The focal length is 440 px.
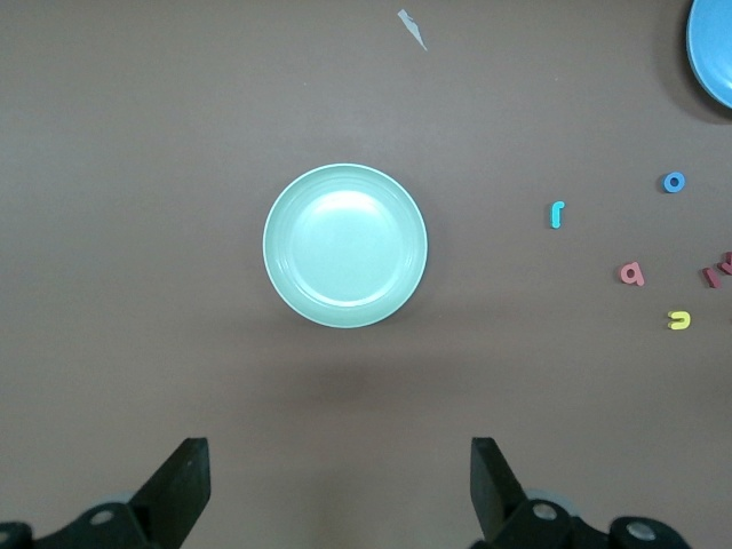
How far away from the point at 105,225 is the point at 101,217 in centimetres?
1.1

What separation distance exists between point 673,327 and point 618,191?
0.192m

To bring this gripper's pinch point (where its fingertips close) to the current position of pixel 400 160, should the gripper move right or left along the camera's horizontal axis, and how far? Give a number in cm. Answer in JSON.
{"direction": "right", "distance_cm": 4.9}

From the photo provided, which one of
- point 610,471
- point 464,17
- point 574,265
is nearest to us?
point 464,17

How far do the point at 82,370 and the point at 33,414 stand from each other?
9.5 centimetres

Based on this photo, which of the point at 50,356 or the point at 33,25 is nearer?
the point at 33,25

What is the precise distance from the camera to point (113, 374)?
580mm

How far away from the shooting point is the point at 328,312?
1.808 feet

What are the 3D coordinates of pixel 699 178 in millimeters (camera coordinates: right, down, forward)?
(409, -125, 545)

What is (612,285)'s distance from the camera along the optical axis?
22.18 inches

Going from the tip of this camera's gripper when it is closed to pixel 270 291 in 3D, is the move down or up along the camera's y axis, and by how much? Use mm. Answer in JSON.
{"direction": "up", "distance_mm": 48}

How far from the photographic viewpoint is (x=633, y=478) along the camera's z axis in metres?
0.600

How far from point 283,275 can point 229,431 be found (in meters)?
0.230

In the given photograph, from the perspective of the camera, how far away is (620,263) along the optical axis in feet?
1.835

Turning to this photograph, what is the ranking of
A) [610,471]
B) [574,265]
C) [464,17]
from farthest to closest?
[610,471]
[574,265]
[464,17]

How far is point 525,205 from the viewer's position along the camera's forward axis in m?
0.549

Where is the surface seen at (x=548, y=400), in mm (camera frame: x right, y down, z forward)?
(237, 161, 585)

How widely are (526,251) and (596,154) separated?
0.143 m

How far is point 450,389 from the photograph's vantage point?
22.92 inches

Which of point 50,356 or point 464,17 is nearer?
point 464,17

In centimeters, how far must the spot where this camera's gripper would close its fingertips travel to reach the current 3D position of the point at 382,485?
49.0

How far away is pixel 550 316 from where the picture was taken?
0.569m

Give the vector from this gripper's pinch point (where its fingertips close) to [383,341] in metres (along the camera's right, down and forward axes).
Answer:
(0.029, 0.018, 0.409)

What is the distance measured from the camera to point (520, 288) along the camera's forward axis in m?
0.564

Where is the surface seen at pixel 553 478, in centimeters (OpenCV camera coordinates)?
(25.0, 27.2, 60.0)

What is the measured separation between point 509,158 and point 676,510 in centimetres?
53.5
